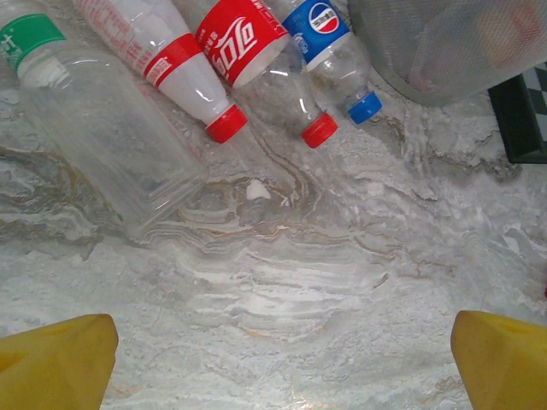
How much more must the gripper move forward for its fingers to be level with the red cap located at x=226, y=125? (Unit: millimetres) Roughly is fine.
184
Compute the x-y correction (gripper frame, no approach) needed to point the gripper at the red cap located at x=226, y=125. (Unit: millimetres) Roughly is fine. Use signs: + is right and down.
(-42, -17)
